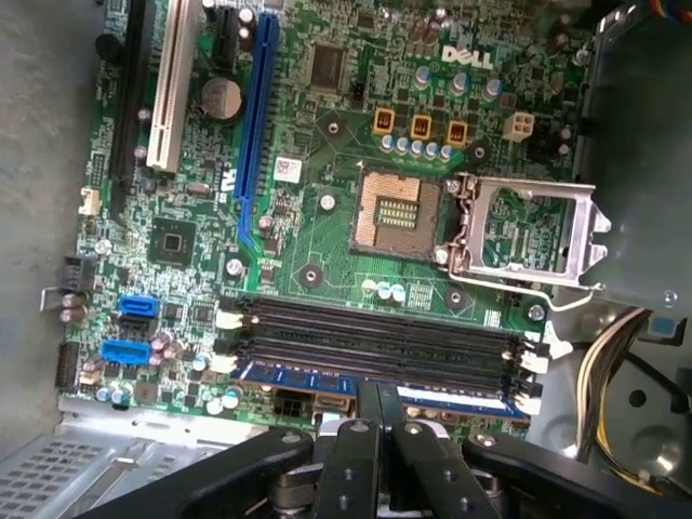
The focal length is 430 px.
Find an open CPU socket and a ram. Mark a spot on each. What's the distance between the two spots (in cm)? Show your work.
Open CPU socket: at (395, 211), depth ≈ 21.6 cm
Ram: at (292, 381), depth ≈ 19.7 cm
Gap across the image ≈ 9.4 cm
Depth gap = 21.6 − 19.7 = 1.9 cm
Straight-line distance = √(gap across the image² + depth gap²) = √(9.4² + 1.9²) = 9.6 cm
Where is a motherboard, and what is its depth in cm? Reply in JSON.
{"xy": [314, 233], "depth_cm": 21.6}
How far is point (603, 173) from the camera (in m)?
0.206
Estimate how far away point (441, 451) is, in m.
0.101
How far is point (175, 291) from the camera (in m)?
0.216
